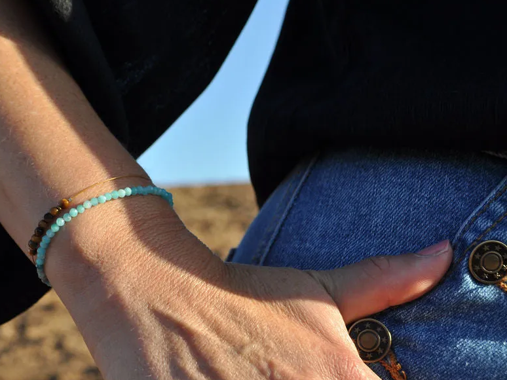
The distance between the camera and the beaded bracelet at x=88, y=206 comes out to 38.0 cm.
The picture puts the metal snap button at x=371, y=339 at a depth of 39.4 cm.
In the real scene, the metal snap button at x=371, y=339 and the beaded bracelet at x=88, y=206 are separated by 12.3 cm, point to point.
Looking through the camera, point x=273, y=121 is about 45.3 cm away.
